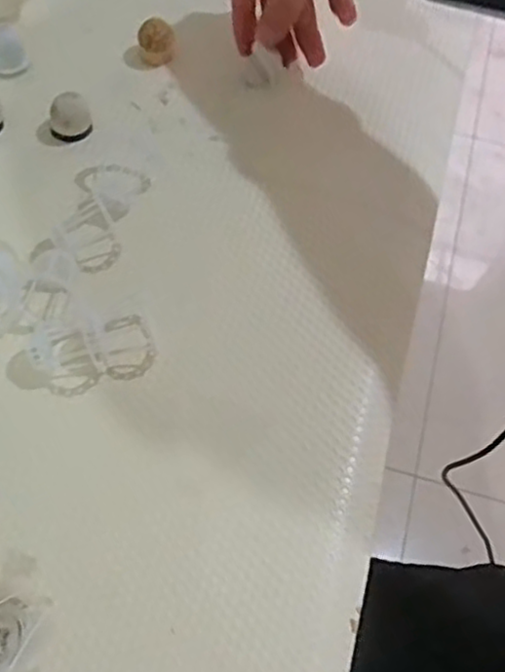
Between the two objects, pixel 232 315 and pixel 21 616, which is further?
pixel 232 315

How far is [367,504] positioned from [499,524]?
863 mm

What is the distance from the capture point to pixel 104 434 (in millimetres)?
359

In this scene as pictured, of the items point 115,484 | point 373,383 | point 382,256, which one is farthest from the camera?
point 382,256

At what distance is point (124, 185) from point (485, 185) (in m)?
1.215

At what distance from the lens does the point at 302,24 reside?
48.4 cm

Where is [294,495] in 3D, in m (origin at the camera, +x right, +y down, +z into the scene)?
(0.022, 0.083, 0.356)

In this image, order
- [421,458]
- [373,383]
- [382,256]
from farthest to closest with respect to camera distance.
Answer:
[421,458], [382,256], [373,383]

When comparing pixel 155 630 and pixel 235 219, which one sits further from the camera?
pixel 235 219

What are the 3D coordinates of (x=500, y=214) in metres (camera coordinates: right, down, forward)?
(0.494, -0.238, 1.496)

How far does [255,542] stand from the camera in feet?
1.118

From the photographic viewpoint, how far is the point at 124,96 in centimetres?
48.4

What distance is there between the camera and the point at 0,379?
36.6 cm

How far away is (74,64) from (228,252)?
0.186m

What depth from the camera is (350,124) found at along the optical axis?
0.494m

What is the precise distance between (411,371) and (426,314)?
0.117 m

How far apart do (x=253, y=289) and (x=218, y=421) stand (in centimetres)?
8.7

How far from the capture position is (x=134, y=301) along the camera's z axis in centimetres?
40.1

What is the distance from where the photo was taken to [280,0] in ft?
1.523

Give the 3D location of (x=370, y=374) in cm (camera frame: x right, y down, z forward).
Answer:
(6.6, 2.3, 39.9)

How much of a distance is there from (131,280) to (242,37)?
0.197 meters

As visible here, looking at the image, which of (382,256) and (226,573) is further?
(382,256)

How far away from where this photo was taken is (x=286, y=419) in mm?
378
